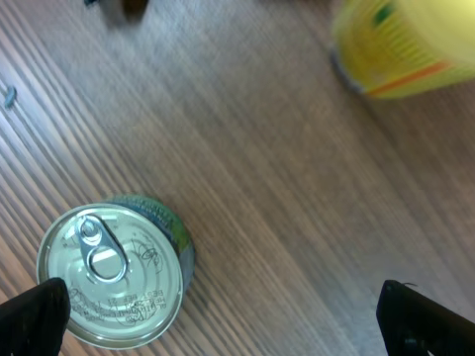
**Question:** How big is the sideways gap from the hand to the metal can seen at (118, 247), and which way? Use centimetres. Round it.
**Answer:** 4 centimetres to the left

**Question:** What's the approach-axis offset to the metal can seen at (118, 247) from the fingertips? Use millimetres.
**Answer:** 39 millimetres

